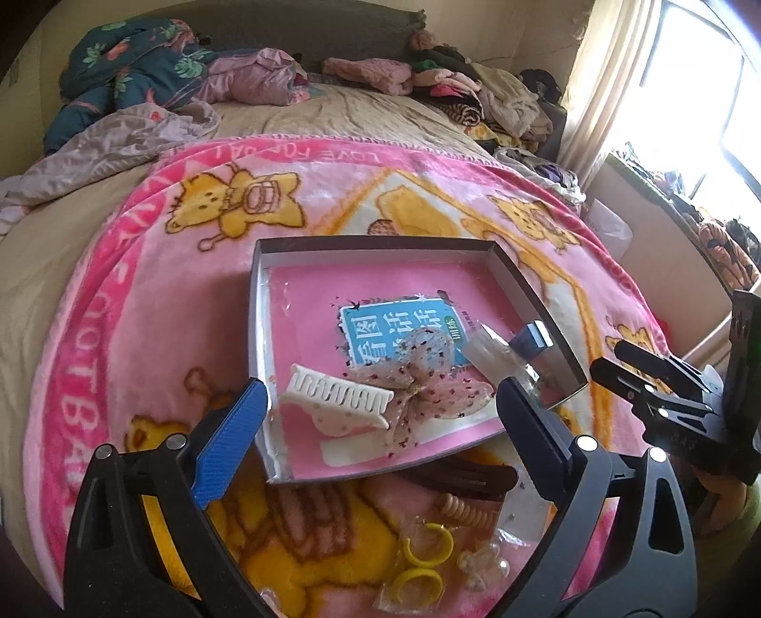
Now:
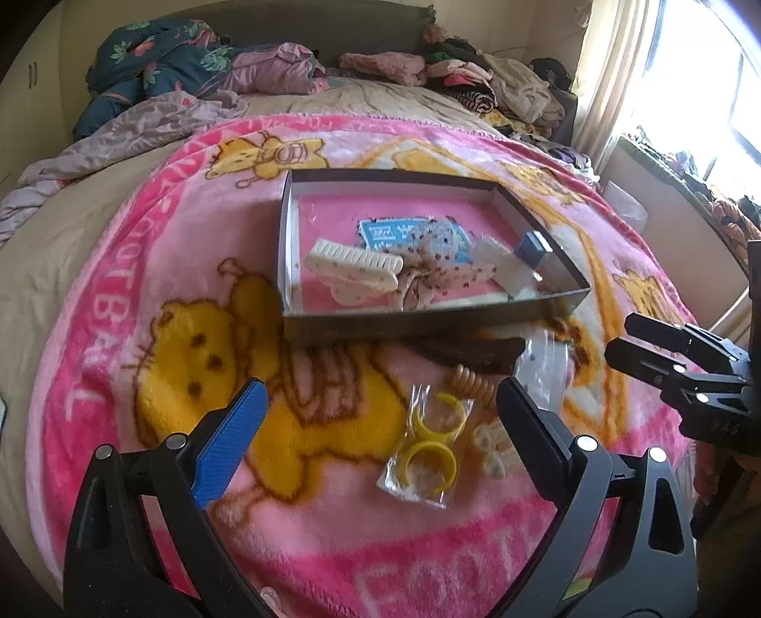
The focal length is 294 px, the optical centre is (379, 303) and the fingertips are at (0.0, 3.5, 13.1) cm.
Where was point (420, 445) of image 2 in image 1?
[410, 574]
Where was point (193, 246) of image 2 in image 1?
[154, 342]
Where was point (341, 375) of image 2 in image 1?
[331, 512]
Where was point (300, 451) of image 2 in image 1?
[301, 584]
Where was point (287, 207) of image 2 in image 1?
[255, 293]
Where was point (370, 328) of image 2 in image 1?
[359, 476]
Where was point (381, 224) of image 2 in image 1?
[365, 312]
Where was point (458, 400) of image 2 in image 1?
[447, 529]
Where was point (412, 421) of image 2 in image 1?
[402, 550]
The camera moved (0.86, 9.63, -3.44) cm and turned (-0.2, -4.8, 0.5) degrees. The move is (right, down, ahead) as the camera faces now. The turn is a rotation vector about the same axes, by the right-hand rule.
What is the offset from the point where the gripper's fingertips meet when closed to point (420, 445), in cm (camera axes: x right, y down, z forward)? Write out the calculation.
Same point in image 1: (410, 574)
Lens distortion: too large to triangulate
Depth by eye ≈ 16.8 cm
Right of the camera ≈ 2.6 cm
Down from the camera ≈ 8.9 cm
From the fingertips = (right, down, depth) - fingertips = (2.6, 8.9, 16.8) - (0.0, 3.5, 13.1) = (2.6, 5.4, 3.7) cm
If I closed now, would that point be between the fingertips? no
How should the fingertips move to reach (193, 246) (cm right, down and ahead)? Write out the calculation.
Same point in image 1: (154, 342)
Lens distortion: too large to triangulate
Depth by eye ≈ 25.7 cm
Right of the camera ≈ -19.4 cm
Down from the camera ≈ -6.0 cm
From the fingertips = (right, down, depth) - fingertips = (-19.4, -6.0, 25.7) - (0.0, 3.5, 13.1) = (-19.4, -9.5, 12.6) cm
If I closed now, would that point be between the fingertips? no
